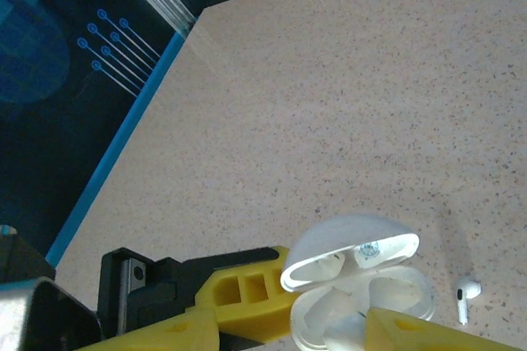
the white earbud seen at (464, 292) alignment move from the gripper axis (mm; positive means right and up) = [122, -94]
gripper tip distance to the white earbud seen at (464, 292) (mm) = 195
